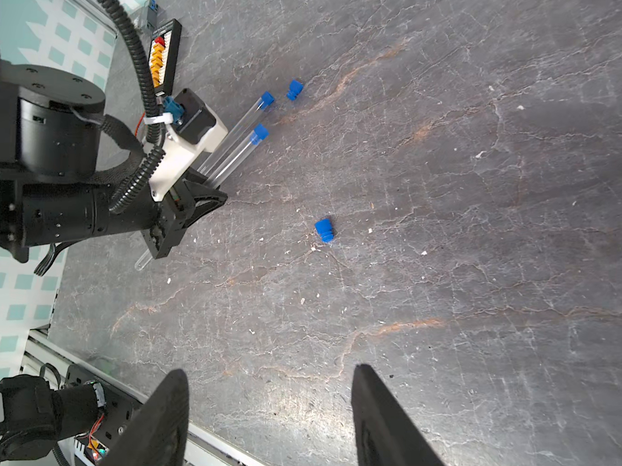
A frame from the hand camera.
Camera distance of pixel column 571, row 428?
246 millimeters
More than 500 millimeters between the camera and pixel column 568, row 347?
No
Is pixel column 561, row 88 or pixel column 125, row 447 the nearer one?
Pixel column 125, row 447
